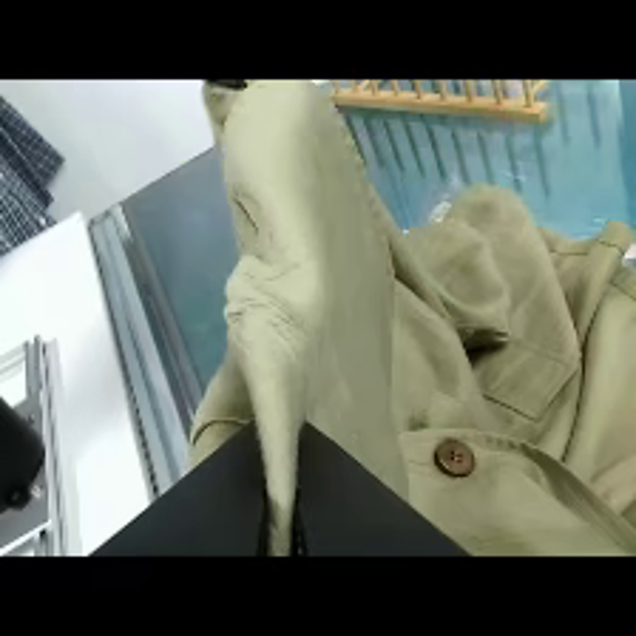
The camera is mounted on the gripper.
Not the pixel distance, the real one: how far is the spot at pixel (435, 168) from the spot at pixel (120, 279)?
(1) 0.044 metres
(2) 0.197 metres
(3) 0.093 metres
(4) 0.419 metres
4
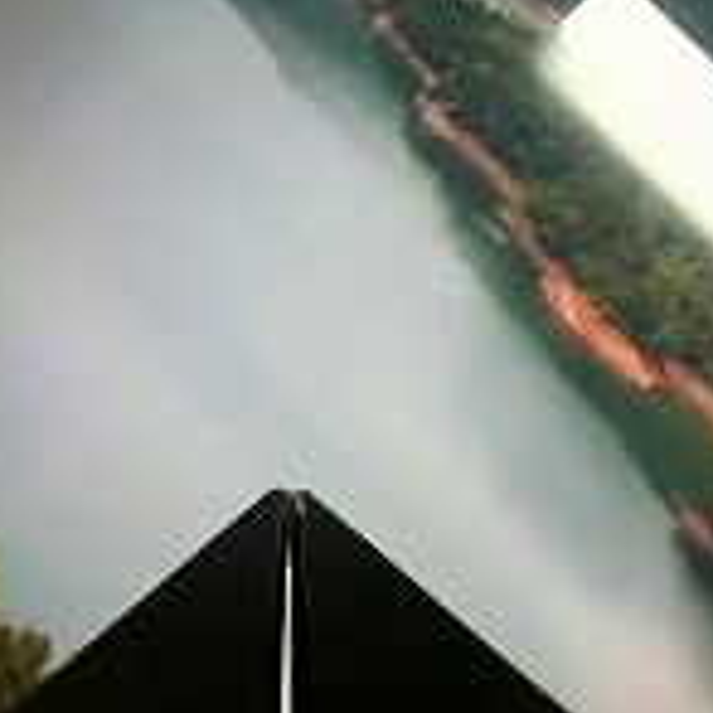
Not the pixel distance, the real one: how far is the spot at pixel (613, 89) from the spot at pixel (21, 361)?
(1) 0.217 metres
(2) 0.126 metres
1
